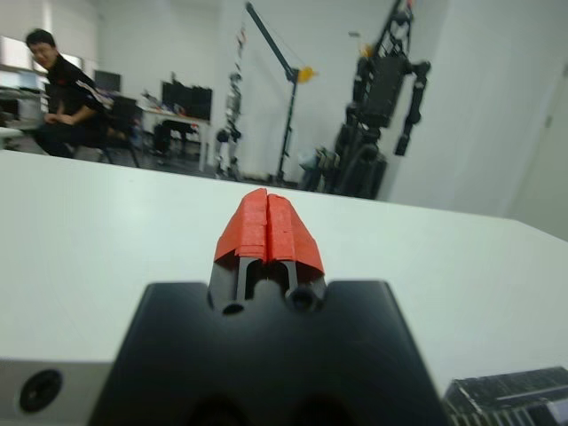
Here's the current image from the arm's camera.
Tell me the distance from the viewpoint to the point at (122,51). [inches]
~114.4 inches
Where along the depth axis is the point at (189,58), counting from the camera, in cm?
~296.0 centimetres
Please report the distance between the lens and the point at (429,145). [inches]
~86.2 inches
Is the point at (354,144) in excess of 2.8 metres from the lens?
no
